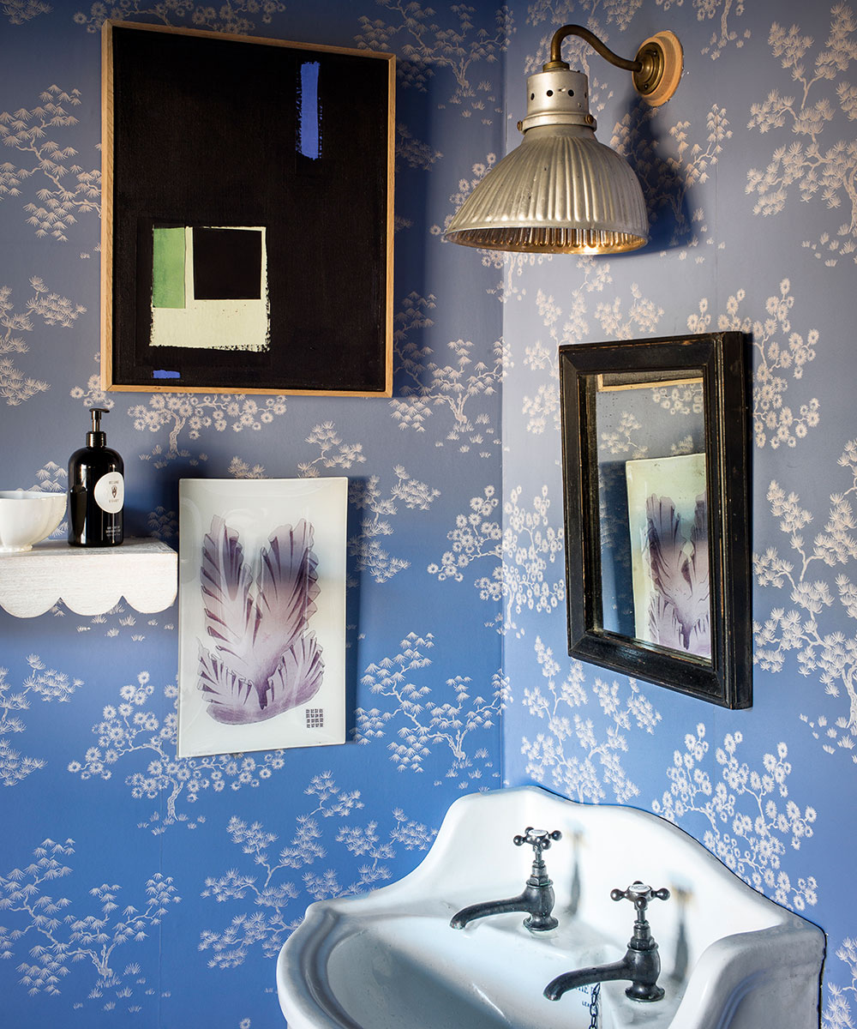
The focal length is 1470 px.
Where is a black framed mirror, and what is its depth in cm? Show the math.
Pixel: (658, 511)
Endpoints: (646, 341), (674, 688)
Apparent span = sqrt((674 - 646)^2 + (688 - 341)^2) = 348 px
True span: about 46.4 cm
Distance = focal length * true span / apparent span = 1470 * 46.4 / 348 = 196.0 cm
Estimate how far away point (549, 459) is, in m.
2.24
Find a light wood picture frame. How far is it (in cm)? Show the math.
Pixel: (246, 215)
Endpoints: (221, 33), (267, 391)
Apparent span = sqrt((267 - 221)^2 + (391 - 33)^2) = 361 px
True span: about 53.4 cm
Distance = focal length * true span / apparent span = 1470 * 53.4 / 361 = 217.4 cm
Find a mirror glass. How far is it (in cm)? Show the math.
Pixel: (653, 508)
Endpoints: (643, 372), (666, 648)
Apparent span = sqrt((666 - 643)^2 + (648 - 372)^2) = 277 px
True span: about 37.3 cm
Distance = focal length * true span / apparent span = 1470 * 37.3 / 277 = 197.9 cm
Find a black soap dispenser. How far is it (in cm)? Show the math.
Pixel: (96, 490)
Endpoints: (95, 545), (97, 407)
Apparent span = sqrt((97 - 95)^2 + (545 - 407)^2) = 138 px
True span: about 19.2 cm
Distance = focal length * true span / apparent span = 1470 * 19.2 / 138 = 204.5 cm
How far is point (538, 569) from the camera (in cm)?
227.7
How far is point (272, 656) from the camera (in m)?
2.25
